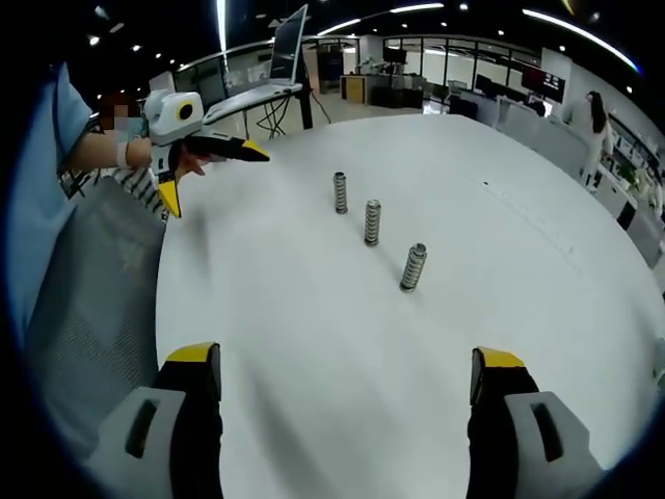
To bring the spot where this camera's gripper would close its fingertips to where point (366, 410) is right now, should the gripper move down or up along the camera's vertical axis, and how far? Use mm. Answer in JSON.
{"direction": "down", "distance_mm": 60}

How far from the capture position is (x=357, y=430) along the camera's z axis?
129mm

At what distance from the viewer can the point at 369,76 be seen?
3467mm

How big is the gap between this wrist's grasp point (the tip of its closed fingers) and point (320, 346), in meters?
0.062

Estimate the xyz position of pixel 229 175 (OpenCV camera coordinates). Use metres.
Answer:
(-0.248, -0.173, 0.420)

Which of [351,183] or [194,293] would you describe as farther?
[351,183]

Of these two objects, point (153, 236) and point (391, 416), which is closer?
point (391, 416)

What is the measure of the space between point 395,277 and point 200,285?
0.229m

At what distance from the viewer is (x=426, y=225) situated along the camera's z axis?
27.6 cm

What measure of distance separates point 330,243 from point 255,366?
6.28 inches

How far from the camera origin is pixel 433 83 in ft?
12.239

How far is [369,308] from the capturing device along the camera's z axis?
0.202 metres

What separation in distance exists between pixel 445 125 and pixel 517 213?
52.6 cm

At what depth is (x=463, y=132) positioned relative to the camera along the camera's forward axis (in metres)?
0.589

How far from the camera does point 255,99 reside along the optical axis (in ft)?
1.367

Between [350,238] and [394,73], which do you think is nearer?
[350,238]

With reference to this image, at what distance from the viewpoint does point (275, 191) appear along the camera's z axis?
0.349 metres

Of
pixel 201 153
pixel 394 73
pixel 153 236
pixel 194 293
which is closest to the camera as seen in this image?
pixel 194 293

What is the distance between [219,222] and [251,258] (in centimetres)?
11.1

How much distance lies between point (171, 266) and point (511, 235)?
1.643 feet

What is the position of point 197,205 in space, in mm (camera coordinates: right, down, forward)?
(-275, -92, 350)

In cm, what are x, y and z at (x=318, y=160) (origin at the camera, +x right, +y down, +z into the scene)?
(-4.7, -19.0, 42.0)

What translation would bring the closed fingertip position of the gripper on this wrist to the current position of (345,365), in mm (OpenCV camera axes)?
(-1, 31, 42)

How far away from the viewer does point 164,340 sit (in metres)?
0.176

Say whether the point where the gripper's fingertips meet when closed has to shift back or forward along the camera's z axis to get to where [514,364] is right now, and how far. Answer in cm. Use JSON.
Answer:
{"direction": "back", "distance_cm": 6.9}

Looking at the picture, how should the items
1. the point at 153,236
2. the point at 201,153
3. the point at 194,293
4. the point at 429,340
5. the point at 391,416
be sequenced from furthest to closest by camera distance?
the point at 153,236 > the point at 201,153 > the point at 194,293 > the point at 429,340 > the point at 391,416

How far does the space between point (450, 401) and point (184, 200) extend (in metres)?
0.542
